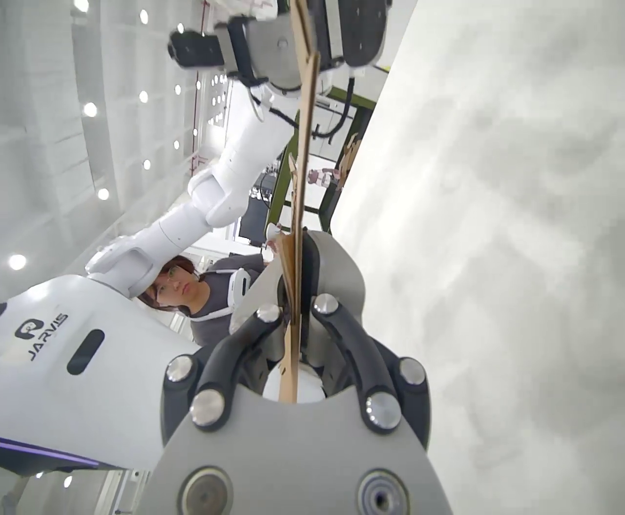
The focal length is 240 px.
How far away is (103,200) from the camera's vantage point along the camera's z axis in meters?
4.237

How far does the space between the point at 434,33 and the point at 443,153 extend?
24.8cm

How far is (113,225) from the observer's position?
14.622ft

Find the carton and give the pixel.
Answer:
(302, 147)

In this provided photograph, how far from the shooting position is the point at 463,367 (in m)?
0.233

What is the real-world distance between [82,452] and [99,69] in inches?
213.25

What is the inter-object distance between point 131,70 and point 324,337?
6112 millimetres

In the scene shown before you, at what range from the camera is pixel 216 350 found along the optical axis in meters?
0.070

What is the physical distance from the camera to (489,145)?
0.251m

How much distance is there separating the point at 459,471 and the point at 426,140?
1.397 feet

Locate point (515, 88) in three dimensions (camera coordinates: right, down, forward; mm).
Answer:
(221, -166, 227)

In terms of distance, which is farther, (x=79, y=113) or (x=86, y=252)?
(x=86, y=252)

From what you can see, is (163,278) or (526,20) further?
(163,278)

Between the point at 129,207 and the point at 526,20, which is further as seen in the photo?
the point at 129,207

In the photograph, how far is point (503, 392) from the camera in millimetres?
188

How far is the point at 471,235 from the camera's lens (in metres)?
0.256

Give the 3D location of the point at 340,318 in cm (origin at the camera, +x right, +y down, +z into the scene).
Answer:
(1.1, 2.5, 8.0)

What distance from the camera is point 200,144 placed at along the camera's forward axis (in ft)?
22.017
